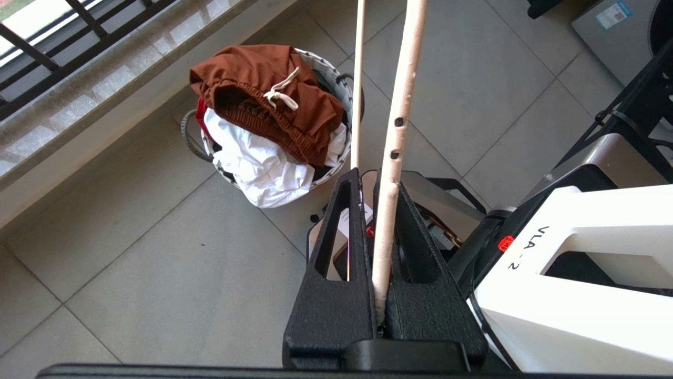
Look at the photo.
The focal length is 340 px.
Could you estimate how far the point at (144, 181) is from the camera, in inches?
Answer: approx. 42.2 inches
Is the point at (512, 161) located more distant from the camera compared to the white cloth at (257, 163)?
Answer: yes
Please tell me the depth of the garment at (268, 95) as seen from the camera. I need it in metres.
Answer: approx. 0.683 metres
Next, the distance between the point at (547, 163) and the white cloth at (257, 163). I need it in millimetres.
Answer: approx. 1161 millimetres
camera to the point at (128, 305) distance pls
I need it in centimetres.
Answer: approx. 103.7 centimetres
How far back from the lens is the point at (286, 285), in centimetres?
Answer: approx. 112.3 centimetres
